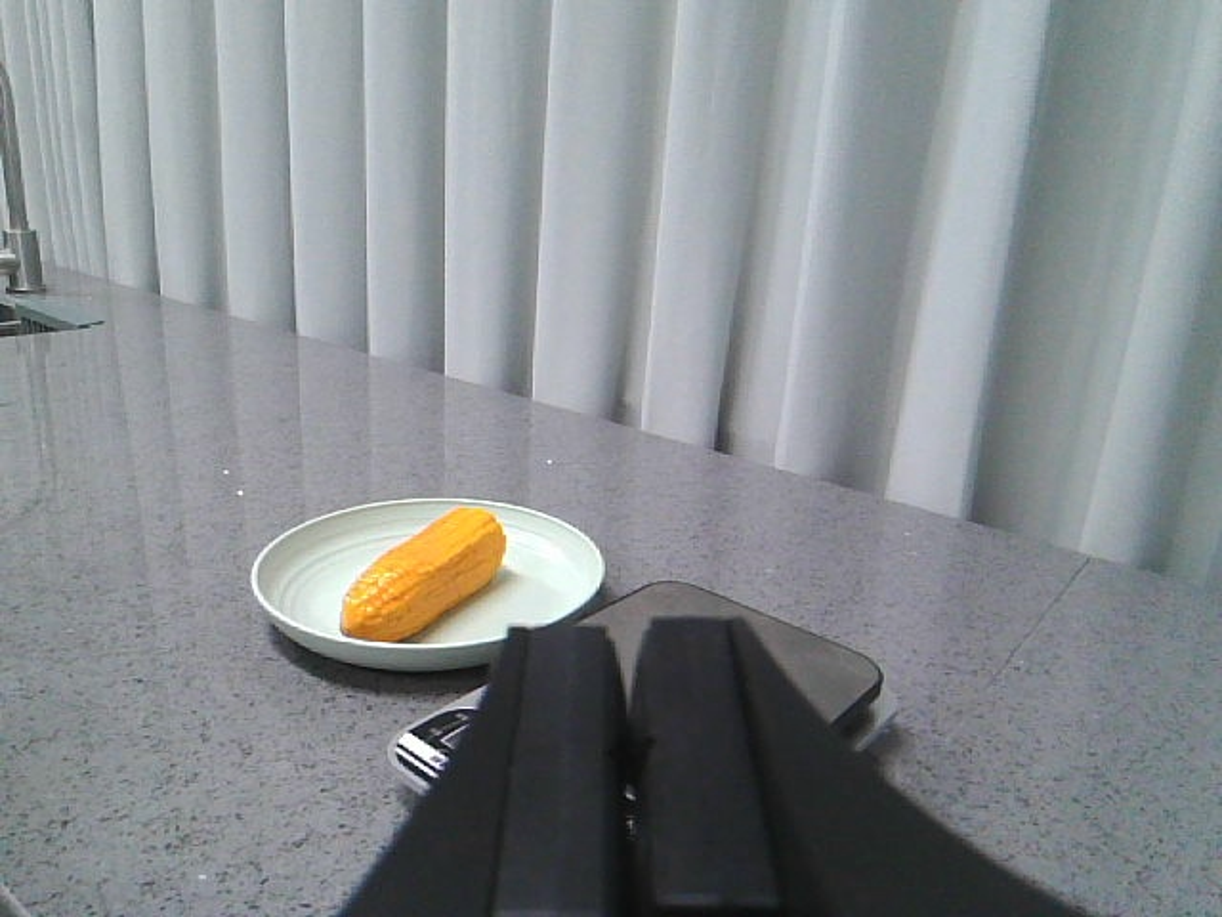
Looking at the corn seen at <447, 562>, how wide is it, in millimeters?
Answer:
46
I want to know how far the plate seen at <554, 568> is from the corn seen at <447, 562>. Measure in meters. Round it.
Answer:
0.08
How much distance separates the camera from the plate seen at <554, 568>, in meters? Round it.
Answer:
0.59
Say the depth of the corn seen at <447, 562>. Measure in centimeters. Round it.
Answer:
53
